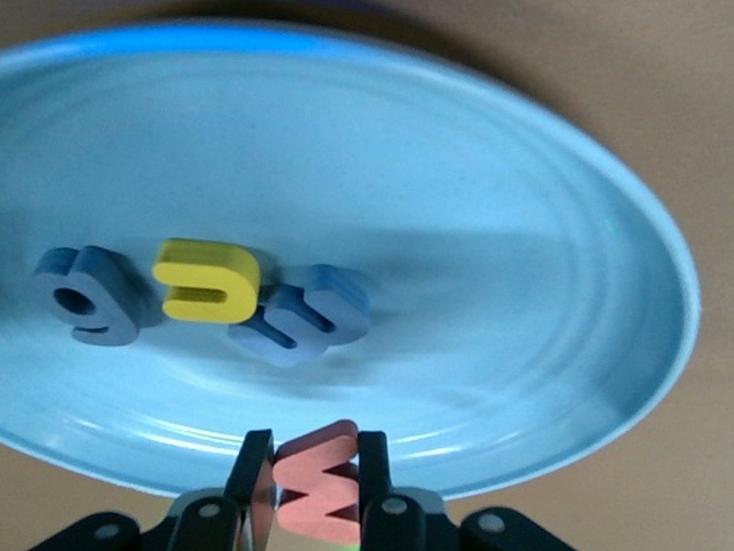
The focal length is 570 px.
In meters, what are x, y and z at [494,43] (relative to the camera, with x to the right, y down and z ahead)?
(0.022, -0.041, 0.098)

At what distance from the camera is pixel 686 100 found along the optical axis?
107 mm

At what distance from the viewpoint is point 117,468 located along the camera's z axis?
19.9 centimetres

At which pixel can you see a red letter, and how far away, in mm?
(320,488), 154 mm

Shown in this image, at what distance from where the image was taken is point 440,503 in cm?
12.6

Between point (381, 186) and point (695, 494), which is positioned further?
point (695, 494)

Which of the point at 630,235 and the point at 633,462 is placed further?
the point at 633,462

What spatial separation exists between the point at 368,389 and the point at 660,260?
0.338ft

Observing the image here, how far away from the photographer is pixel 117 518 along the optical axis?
4.42 inches

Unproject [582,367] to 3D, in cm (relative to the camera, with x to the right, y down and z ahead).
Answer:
(6.1, 2.6, 16.3)

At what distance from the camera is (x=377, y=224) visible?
0.129 m

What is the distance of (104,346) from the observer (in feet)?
0.554

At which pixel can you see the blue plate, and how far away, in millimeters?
[513, 233], 131 millimeters

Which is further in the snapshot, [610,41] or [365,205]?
[365,205]

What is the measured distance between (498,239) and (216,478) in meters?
0.145

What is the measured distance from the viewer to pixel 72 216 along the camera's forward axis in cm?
12.7

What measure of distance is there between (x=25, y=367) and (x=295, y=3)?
0.136 metres

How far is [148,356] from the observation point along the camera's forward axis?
174mm

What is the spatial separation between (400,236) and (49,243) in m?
0.085
